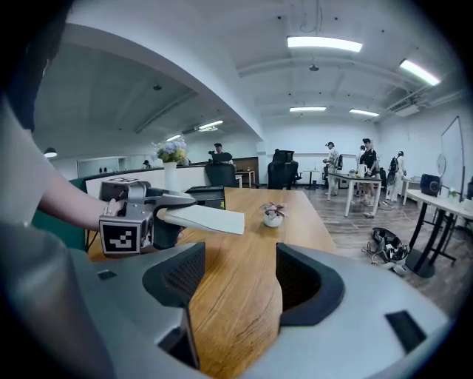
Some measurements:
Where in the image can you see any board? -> column 205, row 218
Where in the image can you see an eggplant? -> no eggplant in view
